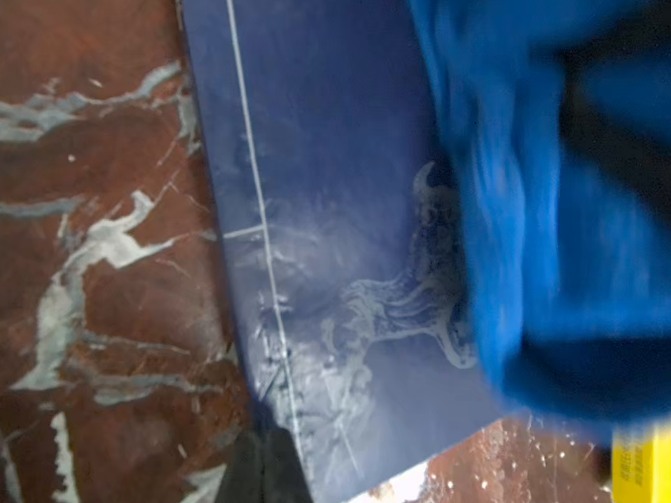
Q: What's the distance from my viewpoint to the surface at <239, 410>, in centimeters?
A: 10.2 cm or so.
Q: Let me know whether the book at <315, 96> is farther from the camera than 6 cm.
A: yes
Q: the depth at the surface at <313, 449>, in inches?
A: It's about 4.4 in away.
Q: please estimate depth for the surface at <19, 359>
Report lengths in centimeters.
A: Depth: 7.6 cm.
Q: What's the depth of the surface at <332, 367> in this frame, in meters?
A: The depth is 0.112 m.
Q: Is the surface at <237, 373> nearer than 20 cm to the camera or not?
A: yes
